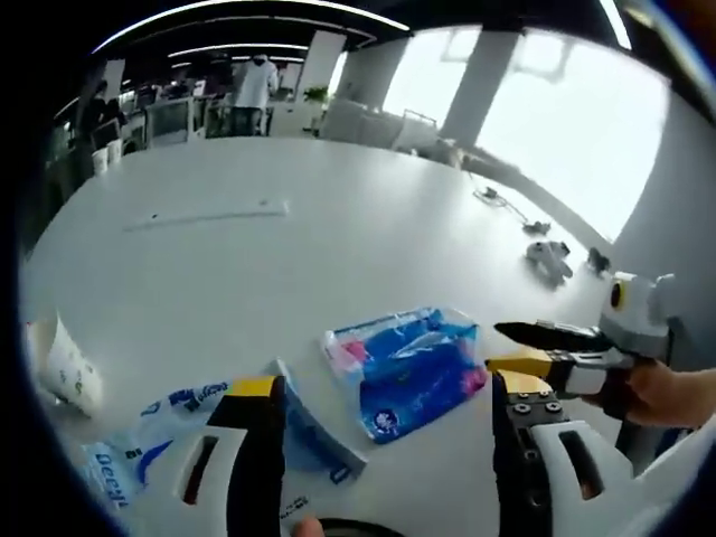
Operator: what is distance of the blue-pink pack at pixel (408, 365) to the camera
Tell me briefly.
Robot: The blue-pink pack at pixel (408, 365) appears at a camera distance of 0.176m.
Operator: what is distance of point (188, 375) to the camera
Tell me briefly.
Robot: Point (188, 375) appears at a camera distance of 0.132m.
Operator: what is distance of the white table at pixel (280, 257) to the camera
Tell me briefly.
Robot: The white table at pixel (280, 257) appears at a camera distance of 0.265m.
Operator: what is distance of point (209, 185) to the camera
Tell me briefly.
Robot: Point (209, 185) appears at a camera distance of 0.346m.
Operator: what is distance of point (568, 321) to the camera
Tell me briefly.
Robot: Point (568, 321) appears at a camera distance of 0.358m.
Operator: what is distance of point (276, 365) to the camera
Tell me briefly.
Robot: Point (276, 365) appears at a camera distance of 0.161m.
